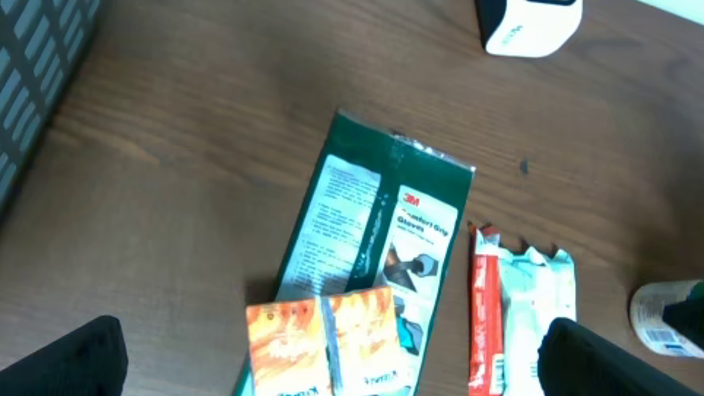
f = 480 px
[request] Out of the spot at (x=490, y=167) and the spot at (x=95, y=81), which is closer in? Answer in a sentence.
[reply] The spot at (x=490, y=167) and the spot at (x=95, y=81) differ in depth, and the closer of them is the spot at (x=95, y=81).
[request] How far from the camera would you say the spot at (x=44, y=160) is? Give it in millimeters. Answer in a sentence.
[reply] The camera is separated from the spot at (x=44, y=160) by 349 millimeters.
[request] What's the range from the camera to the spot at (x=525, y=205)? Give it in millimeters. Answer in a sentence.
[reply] From the lens, the spot at (x=525, y=205) is about 471 millimeters away.
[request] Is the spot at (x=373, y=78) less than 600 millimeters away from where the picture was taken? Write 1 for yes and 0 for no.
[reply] 1
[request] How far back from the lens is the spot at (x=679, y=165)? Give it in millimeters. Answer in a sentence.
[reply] The z-distance from the camera to the spot at (x=679, y=165) is 548 millimeters.
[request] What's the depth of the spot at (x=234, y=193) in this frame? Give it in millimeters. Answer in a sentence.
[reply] The spot at (x=234, y=193) has a depth from the camera of 388 millimeters.
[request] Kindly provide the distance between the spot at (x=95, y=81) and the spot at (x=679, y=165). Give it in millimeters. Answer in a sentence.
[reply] The segment joining the spot at (x=95, y=81) and the spot at (x=679, y=165) has a length of 609 millimeters.
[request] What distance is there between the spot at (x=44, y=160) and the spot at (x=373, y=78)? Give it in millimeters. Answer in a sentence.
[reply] From the spot at (x=44, y=160) to the spot at (x=373, y=78) it is 289 millimeters.
